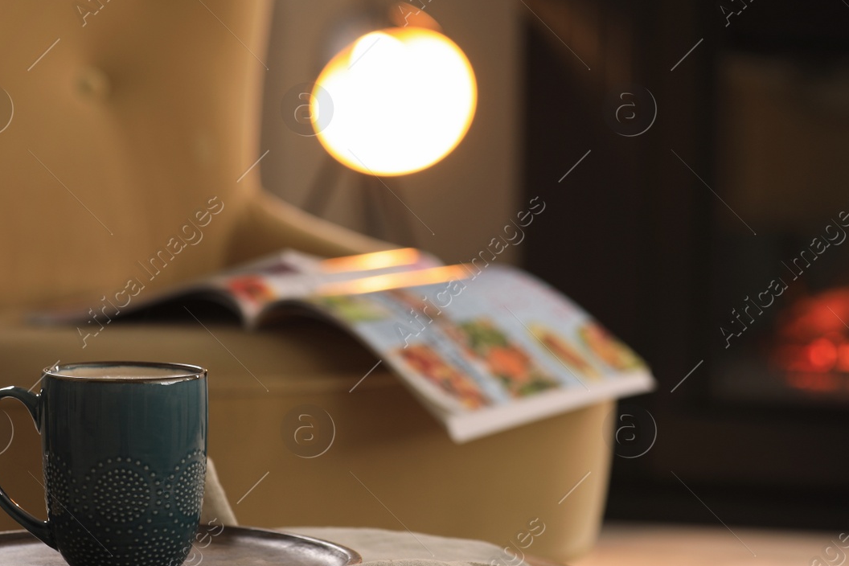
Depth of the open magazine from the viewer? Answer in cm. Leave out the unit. 139
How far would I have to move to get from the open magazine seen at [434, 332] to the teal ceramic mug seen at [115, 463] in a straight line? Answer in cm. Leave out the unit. 50
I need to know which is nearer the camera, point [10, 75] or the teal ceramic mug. teal ceramic mug
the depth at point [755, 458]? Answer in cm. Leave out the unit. 201
